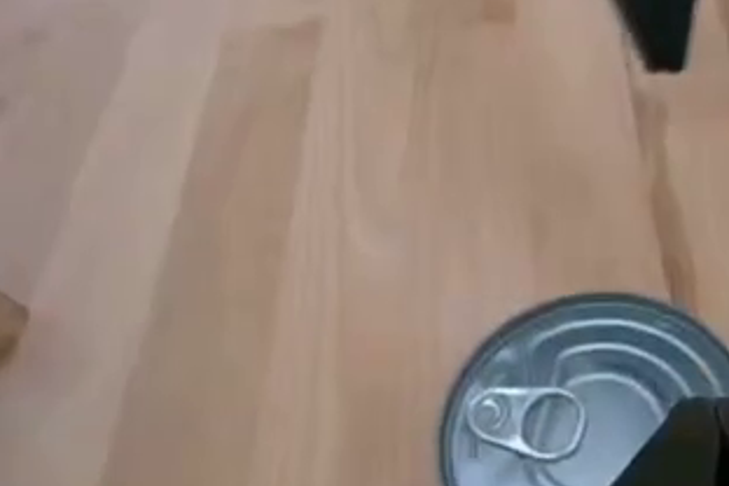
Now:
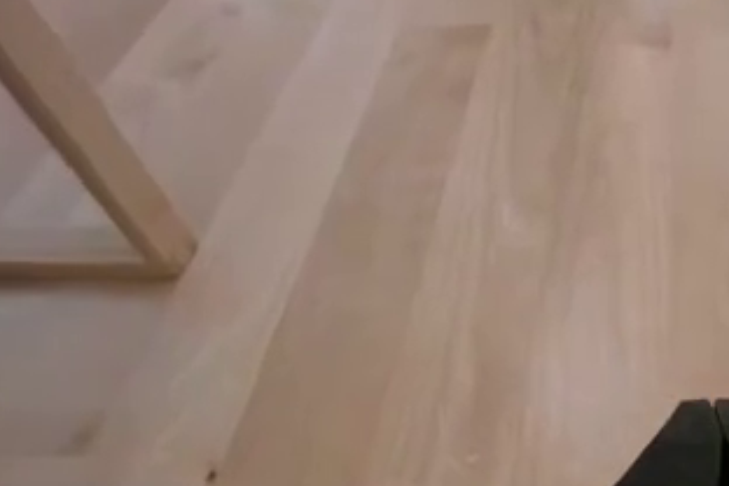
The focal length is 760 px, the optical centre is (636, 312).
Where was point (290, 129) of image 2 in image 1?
[116, 167]
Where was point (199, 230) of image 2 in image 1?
[25, 296]
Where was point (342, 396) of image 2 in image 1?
[205, 455]
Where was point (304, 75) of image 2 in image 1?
[125, 103]
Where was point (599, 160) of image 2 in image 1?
[450, 157]
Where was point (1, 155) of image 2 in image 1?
out of view
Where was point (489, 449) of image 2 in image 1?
out of view
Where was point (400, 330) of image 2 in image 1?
[259, 374]
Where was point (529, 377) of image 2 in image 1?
[398, 404]
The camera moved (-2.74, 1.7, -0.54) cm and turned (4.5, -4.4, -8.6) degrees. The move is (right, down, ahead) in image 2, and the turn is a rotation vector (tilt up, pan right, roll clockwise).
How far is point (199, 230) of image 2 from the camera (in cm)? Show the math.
Same point in image 1: (25, 296)
Lens distortion: too large to triangulate
Depth by eye ≈ 30.3 cm
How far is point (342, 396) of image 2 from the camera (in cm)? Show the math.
Same point in image 1: (205, 455)
Lens distortion: small
Corrected for the turn = (205, 455) rotated by (-4.5, 4.4, 8.6) degrees = (253, 450)
Shift in x = 253 − 342 = -89 px
Pixels from centre = 253 − 636 = -383 px
Depth = (focal length × move right − pixels from centre × move ahead) ÷ shift = (760 × (-2.74) − (-383) × (-0.54)) ÷ (-89) = (-2082.4 − 206.82) ÷ (-89) = -2289.22 ÷ (-89) = 25.7 cm
